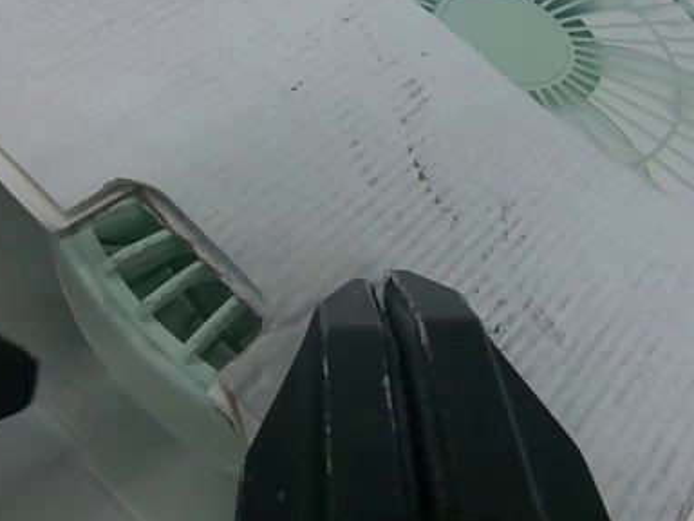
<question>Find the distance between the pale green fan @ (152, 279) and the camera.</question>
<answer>About 10.7 centimeters.</answer>
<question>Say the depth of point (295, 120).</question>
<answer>About 11.9 centimeters.</answer>
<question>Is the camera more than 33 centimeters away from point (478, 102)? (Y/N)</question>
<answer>N.</answer>
